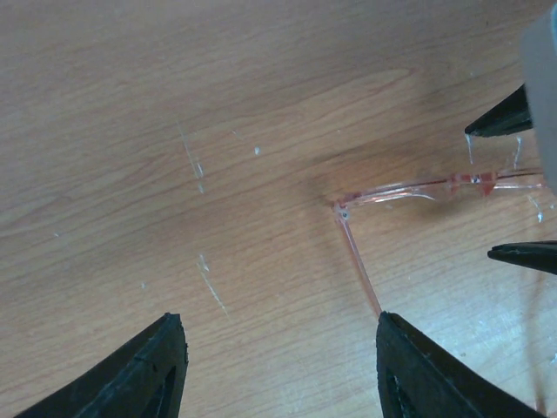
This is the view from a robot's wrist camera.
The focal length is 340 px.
Find the distance between the spot at (x=241, y=259) and the camera. Answer in metres.
Answer: Around 0.201m.
What's the distance to the spot at (x=382, y=308) from the camera position? Answer in metres.
Answer: Around 0.200m.
How far does the camera sit from the spot at (x=379, y=159)? Answer in metres.
Answer: Around 0.206m.
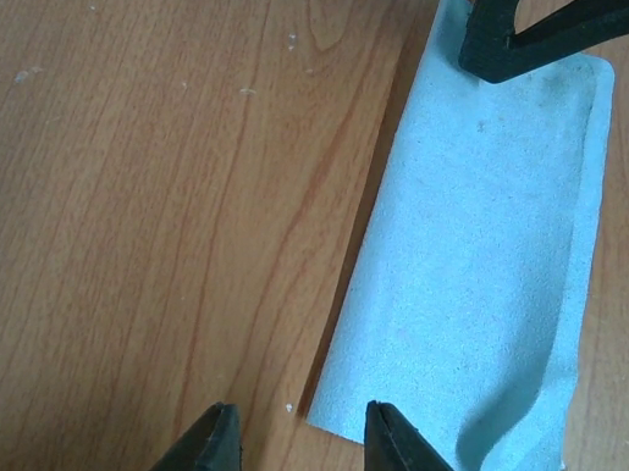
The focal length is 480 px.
Find the distance between the spot at (x=619, y=470) and the camera. Answer in metres.
Answer: Around 0.133m.
What's the distance to the spot at (x=243, y=333) from the camera position? Answer in metres.
Answer: Around 0.129m.
How far does the camera sit from the spot at (x=105, y=459)? Answer in metres.
Answer: Around 0.115m.
